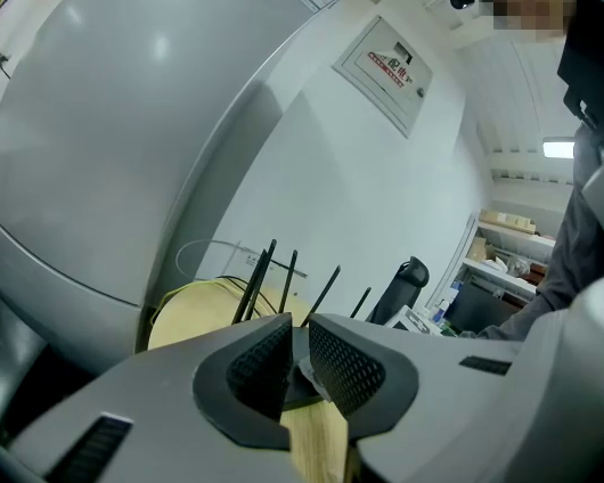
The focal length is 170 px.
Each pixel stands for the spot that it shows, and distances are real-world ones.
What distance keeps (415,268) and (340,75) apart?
4.062ft

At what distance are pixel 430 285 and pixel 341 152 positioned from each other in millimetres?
1528

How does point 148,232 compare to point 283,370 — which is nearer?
point 283,370

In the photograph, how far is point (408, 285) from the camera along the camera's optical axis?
1.13m

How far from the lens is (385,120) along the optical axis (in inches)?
24.58

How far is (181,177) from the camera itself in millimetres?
232

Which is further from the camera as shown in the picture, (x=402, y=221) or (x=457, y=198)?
(x=457, y=198)

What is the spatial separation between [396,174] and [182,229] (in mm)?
1037

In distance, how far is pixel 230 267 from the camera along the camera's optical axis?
63.2 centimetres

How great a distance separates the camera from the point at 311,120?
0.55 meters

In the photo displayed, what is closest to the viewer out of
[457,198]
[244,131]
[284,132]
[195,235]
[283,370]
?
[283,370]

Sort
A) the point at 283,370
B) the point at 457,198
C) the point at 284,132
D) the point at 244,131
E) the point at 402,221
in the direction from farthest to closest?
the point at 457,198 > the point at 402,221 > the point at 244,131 > the point at 284,132 > the point at 283,370

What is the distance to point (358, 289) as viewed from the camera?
2.813ft

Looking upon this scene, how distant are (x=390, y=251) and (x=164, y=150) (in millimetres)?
953

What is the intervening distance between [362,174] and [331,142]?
19.4 centimetres

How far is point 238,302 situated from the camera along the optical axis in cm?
45.3

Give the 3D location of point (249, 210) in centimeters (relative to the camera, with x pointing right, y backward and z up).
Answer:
(-19.0, -59.3, 11.1)

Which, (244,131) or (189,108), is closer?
(189,108)

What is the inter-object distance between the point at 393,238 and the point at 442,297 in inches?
52.26

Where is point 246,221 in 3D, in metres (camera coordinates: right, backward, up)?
(-0.200, -0.602, 0.071)

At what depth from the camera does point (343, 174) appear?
0.65 m

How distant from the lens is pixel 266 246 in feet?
2.13

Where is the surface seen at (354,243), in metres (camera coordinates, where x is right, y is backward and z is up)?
(0.241, -0.763, -0.010)
